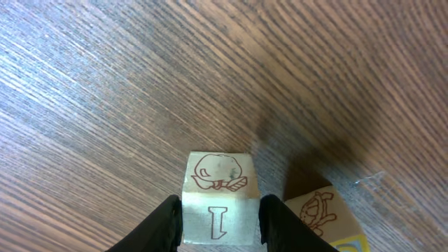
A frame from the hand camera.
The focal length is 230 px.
Query: Turning the photo 90 degrees so its right edge becomes the bottom, would the tan cube @ x=318, y=213 be above or below the gripper?
[a] above
[b] below
Result: b
Query: Reading the image from its right edge, does the tan cube @ x=318, y=213 come later than the small white letter cube @ x=218, y=188?
[a] yes
[b] no
Result: b
